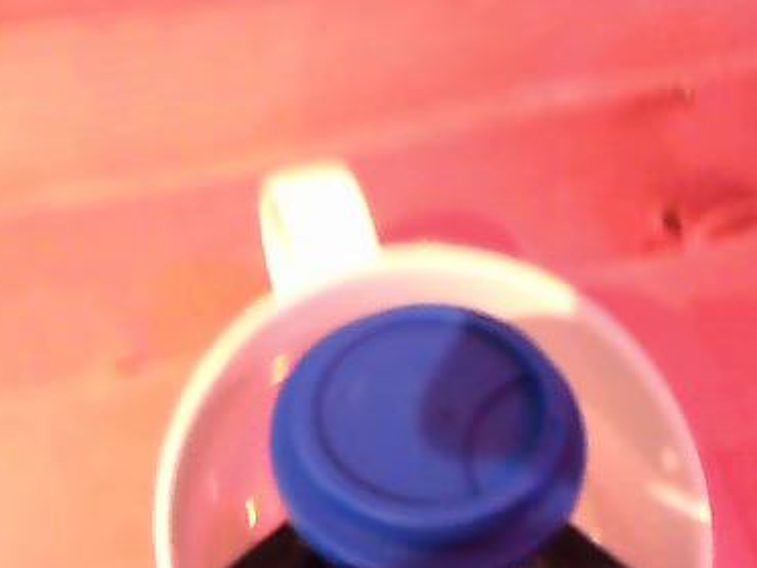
(1) I'm about to grab the blue capsule. How wide is it? Tell me briefly.
Solution: To grasp the blue capsule, the gripper must open about 0.033 metres.
(2) Checking: how far is the blue capsule from my camera right now? Tell me briefly.
Solution: The distance between the lens and the blue capsule is 0.096 metres.
